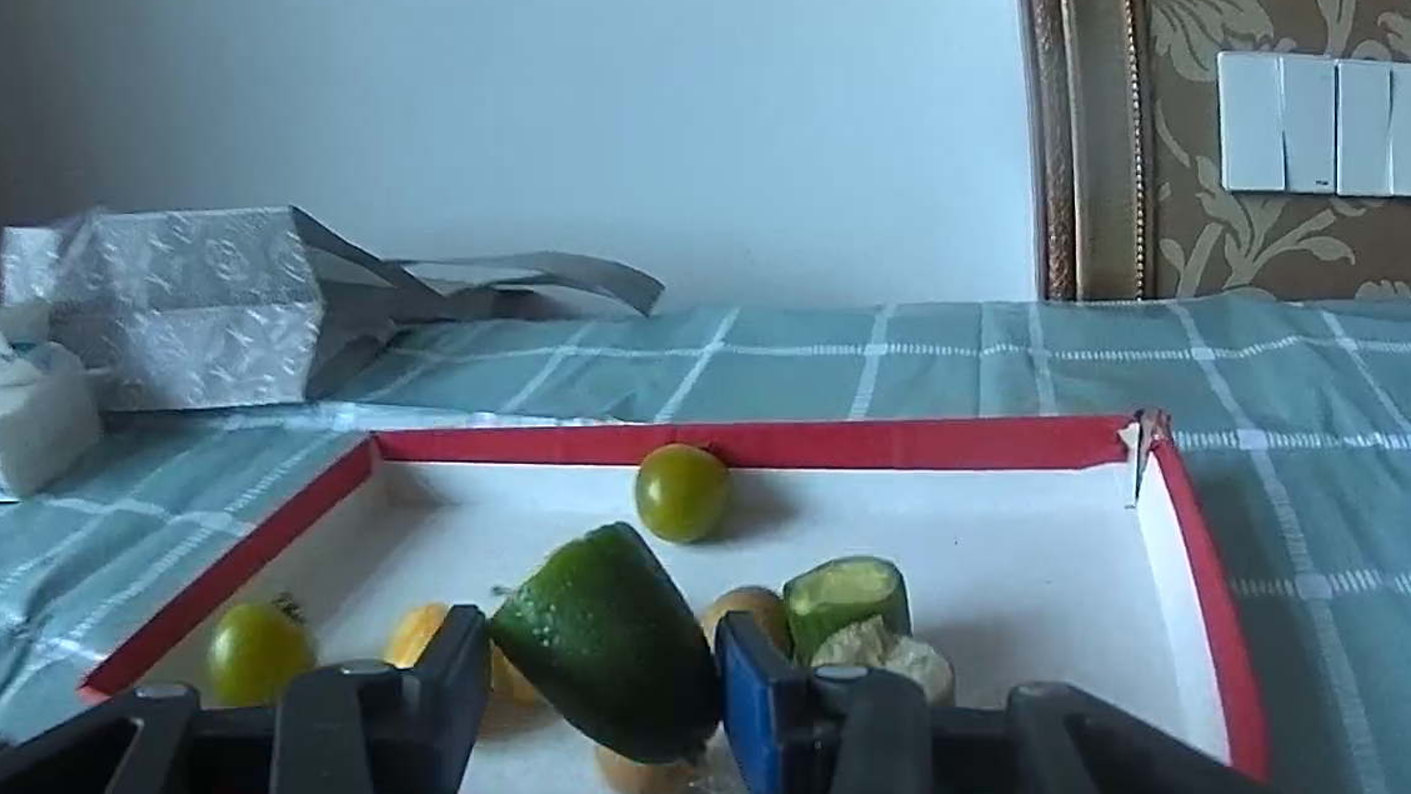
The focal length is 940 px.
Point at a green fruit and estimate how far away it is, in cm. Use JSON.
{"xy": [595, 630], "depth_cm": 12.3}
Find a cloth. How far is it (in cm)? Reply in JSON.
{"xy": [1394, 557], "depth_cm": 23.0}
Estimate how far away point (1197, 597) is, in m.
0.21
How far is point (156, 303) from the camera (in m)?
0.55
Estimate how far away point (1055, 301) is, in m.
0.55
